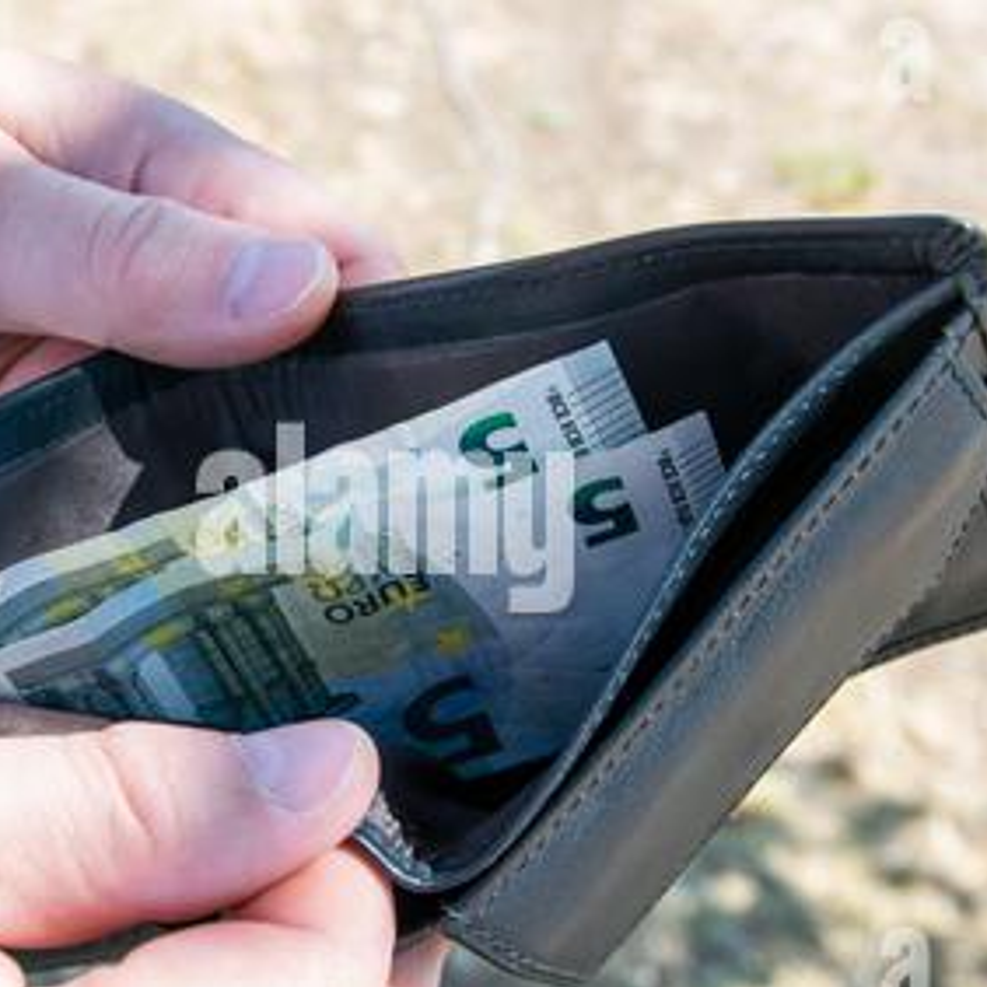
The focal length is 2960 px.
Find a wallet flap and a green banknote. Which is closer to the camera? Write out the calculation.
Wallet flap: pixel (743, 680), depth ~ 35.0 cm
Green banknote: pixel (362, 593), depth ~ 39.0 cm
Compare the depths: 35.0 < 39.0
Closer to the camera: wallet flap
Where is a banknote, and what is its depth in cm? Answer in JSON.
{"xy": [145, 547], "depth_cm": 38.7}
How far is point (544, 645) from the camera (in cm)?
39.3
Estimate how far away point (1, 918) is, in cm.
33.5
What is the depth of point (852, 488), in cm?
34.3
